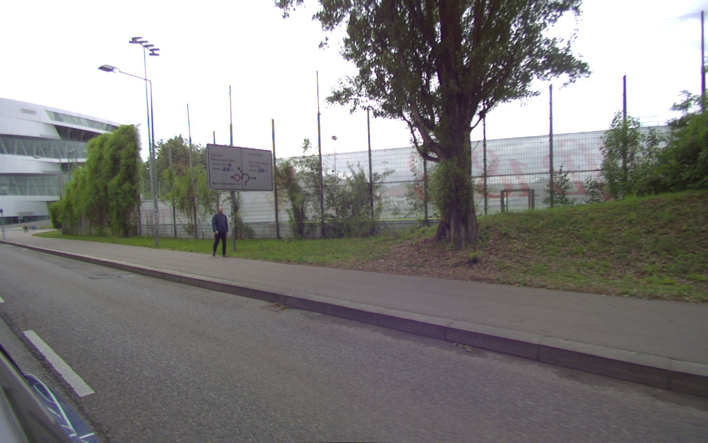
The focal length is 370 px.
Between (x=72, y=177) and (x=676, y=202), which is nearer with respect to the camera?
(x=676, y=202)

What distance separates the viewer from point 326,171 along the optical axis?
17866mm

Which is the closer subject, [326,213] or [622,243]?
[622,243]

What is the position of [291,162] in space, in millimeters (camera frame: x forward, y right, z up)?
(18366, -2868, 2802)

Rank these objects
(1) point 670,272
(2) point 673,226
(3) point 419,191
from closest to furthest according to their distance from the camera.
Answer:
(1) point 670,272 < (2) point 673,226 < (3) point 419,191

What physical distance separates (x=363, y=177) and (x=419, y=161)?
3468mm

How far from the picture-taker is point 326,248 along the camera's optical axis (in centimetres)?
1297

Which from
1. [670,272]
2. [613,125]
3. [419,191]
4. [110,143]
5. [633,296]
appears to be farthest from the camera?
[110,143]

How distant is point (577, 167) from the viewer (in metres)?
14.7

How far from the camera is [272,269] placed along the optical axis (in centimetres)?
960

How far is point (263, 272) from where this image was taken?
909cm

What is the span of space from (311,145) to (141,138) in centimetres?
1546

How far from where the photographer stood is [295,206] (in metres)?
18.2

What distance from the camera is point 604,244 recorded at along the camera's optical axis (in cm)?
824

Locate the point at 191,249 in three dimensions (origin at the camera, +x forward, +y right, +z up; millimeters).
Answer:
(16003, -6824, -1207)

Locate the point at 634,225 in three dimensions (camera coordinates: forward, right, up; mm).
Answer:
(8365, 6493, -105)

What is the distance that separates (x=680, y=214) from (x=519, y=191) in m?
7.33

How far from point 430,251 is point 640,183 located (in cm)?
736

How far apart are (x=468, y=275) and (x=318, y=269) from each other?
3700mm

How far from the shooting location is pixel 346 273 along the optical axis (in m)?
8.64

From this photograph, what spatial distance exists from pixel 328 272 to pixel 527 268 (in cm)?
435

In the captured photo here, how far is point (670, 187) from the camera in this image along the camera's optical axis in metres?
10.7

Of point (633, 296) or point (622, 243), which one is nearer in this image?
point (633, 296)
